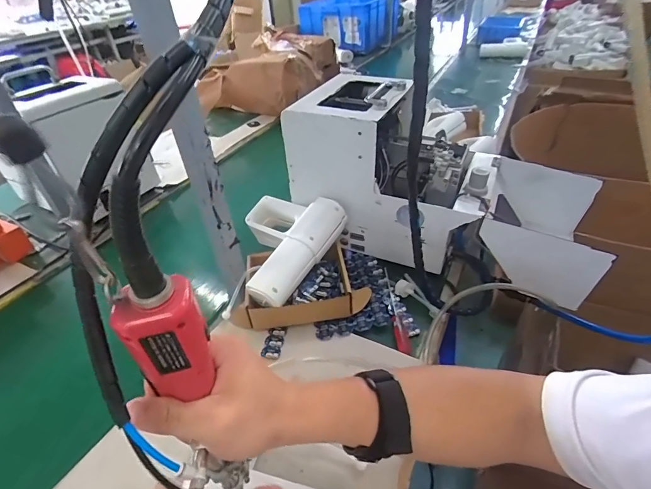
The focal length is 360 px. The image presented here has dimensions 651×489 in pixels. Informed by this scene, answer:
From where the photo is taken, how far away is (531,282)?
0.584 metres

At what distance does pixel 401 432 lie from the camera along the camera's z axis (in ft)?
0.964

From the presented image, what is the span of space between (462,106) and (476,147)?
1.798ft

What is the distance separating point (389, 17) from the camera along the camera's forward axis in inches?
82.55

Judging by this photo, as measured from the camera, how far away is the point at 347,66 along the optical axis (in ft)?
5.962

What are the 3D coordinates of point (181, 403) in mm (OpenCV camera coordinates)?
(-92, 102, 234)

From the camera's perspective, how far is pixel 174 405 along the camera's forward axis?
232 mm

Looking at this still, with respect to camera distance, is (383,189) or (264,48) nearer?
(383,189)

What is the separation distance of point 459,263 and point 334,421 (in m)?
0.486

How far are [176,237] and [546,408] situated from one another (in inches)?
40.16

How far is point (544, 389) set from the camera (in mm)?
310

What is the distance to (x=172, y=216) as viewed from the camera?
1049 mm

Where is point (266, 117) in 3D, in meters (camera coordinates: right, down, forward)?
(-0.216, -0.460, 1.320)

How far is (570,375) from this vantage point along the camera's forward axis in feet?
1.031

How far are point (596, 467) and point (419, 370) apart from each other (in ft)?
0.466

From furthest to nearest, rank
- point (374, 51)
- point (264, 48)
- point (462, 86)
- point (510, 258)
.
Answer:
1. point (374, 51)
2. point (462, 86)
3. point (264, 48)
4. point (510, 258)

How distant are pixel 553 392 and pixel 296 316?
357mm

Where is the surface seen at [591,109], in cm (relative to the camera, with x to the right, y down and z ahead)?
(124.1, -63.0, 169.7)

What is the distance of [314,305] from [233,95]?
3.525 feet

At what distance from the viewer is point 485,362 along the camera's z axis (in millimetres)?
1363

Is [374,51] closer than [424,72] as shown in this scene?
No

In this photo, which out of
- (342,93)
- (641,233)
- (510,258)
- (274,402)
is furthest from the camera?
(641,233)

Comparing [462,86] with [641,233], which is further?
[462,86]
